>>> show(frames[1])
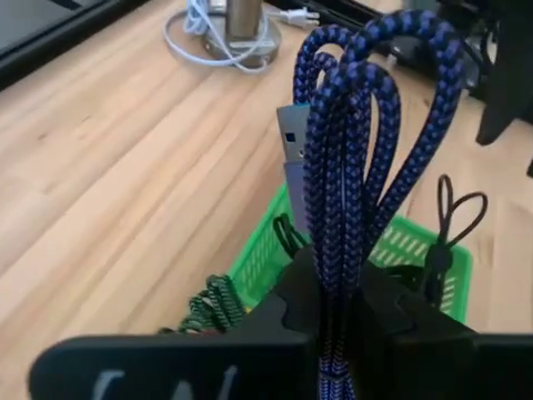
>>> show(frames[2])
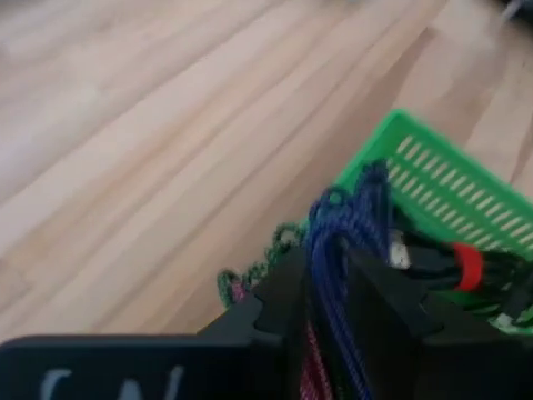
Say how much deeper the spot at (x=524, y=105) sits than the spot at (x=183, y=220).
103 mm.
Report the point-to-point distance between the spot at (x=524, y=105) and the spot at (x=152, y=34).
340 mm.
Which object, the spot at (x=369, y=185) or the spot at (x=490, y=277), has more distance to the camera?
The spot at (x=490, y=277).
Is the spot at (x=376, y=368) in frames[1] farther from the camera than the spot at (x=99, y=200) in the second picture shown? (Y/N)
N.
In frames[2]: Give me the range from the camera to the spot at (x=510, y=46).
362 mm.
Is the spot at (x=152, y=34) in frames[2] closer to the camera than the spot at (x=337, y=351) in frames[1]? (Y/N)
N.
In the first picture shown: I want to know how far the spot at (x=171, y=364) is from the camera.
36 mm.
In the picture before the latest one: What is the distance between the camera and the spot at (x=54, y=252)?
269 mm.
